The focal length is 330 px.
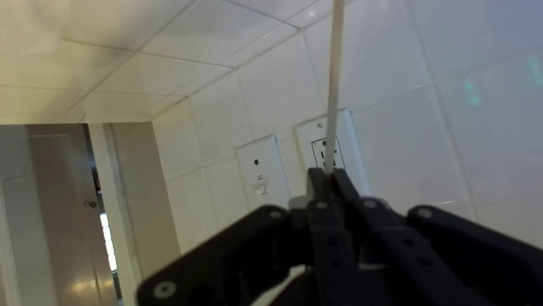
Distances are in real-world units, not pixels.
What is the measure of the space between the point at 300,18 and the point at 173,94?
237mm

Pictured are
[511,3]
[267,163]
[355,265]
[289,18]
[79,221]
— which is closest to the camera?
[355,265]

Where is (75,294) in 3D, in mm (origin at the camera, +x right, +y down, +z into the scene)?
(-1633, 1185, 2760)

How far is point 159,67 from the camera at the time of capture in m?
0.397

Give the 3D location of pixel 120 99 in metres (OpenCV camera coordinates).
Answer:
(-0.212, -0.076, 0.464)

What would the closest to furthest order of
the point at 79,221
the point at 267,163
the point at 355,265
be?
the point at 355,265, the point at 267,163, the point at 79,221

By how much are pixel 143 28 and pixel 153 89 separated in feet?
0.549

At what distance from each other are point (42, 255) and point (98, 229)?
1749mm

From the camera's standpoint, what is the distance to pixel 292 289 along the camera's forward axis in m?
0.088

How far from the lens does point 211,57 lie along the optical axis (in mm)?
405

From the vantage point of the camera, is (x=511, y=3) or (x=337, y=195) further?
(x=511, y=3)

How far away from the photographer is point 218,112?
487mm

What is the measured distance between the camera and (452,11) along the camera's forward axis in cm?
29.3

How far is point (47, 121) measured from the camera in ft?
1.555

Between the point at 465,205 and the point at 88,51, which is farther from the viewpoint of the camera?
the point at 88,51

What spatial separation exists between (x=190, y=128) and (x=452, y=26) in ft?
1.247

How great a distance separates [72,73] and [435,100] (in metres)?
0.368

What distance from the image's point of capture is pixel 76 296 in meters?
2.758

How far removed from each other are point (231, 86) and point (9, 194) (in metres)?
1.392

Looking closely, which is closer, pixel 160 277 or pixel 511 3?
pixel 160 277

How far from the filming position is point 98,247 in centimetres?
296.1

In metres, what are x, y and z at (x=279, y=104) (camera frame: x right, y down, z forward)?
(0.010, -0.060, 0.416)

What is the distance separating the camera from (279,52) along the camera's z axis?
412 mm
